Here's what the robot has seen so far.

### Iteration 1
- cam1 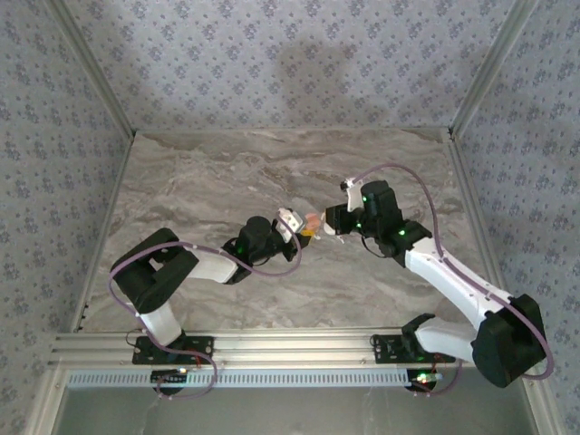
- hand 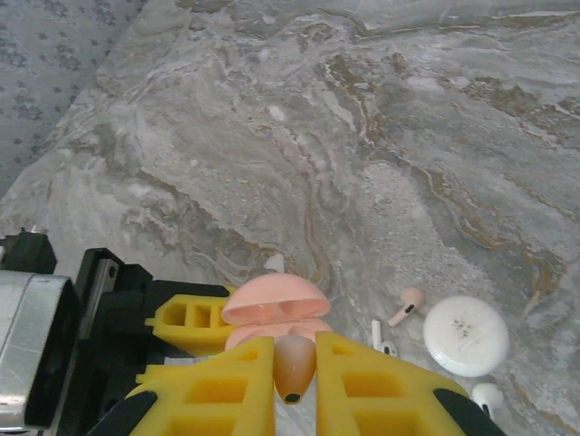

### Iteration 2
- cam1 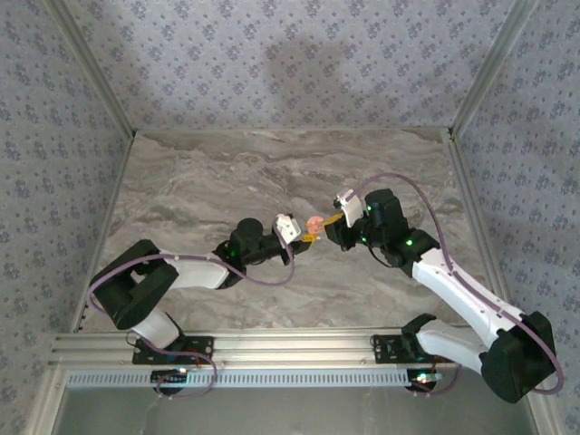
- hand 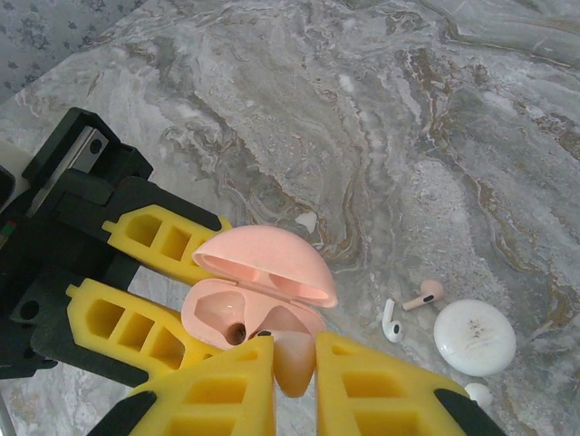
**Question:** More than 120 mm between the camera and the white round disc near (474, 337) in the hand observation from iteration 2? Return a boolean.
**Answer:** true

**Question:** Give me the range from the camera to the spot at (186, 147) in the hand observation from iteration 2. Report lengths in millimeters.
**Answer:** ~405 mm

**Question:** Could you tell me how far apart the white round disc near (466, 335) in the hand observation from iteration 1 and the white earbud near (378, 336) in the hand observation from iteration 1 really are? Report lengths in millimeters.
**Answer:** ~59 mm

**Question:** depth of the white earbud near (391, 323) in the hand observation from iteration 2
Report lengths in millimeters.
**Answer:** ~256 mm

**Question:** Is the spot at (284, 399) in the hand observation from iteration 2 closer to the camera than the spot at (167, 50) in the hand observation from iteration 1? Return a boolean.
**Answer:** true

